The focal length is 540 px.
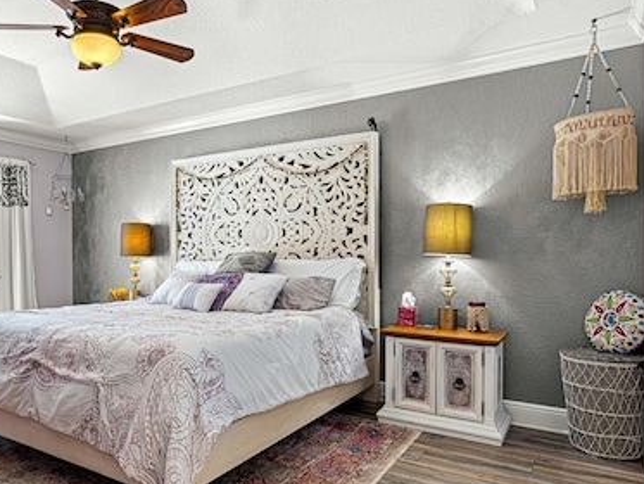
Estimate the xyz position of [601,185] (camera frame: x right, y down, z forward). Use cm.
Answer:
(142, -29, 301)

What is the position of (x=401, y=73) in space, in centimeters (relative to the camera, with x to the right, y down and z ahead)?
(55, -120, 396)

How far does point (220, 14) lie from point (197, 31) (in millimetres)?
264

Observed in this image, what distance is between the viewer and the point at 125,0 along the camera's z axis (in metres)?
3.06

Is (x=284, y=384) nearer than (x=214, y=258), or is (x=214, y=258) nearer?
(x=284, y=384)

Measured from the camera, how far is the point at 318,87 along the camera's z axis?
4.22m

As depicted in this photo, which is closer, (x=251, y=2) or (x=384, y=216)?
(x=251, y=2)

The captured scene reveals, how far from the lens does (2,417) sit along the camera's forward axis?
2649mm

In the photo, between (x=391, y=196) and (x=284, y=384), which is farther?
(x=391, y=196)

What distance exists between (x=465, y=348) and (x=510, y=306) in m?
0.53

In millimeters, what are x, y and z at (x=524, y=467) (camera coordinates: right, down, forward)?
(1025, 1168, 2936)

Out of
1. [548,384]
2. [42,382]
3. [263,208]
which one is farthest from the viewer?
[263,208]

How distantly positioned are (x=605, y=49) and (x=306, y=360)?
2542 mm

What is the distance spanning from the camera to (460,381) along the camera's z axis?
339 cm

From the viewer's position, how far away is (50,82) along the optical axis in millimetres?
4298

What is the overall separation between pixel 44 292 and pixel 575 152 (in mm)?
4995

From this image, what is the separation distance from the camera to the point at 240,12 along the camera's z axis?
10.9 ft

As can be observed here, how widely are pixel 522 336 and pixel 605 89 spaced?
157 centimetres

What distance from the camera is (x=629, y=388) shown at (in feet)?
9.82

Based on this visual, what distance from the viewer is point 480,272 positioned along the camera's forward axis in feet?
12.3

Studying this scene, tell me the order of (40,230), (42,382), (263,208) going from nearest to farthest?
1. (42,382)
2. (263,208)
3. (40,230)

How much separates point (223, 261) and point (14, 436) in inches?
83.8

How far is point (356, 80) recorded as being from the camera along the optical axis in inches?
161
